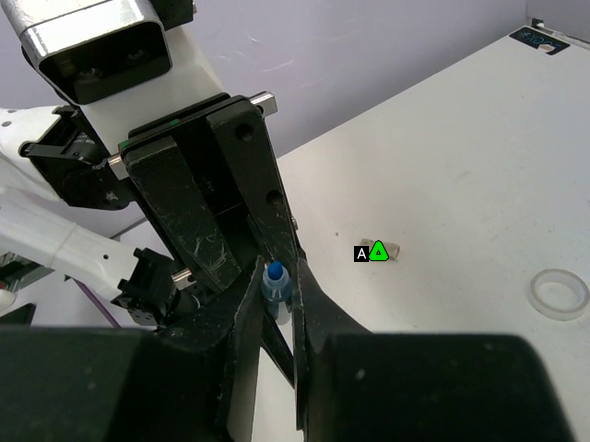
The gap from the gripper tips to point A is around 36.9 cm.
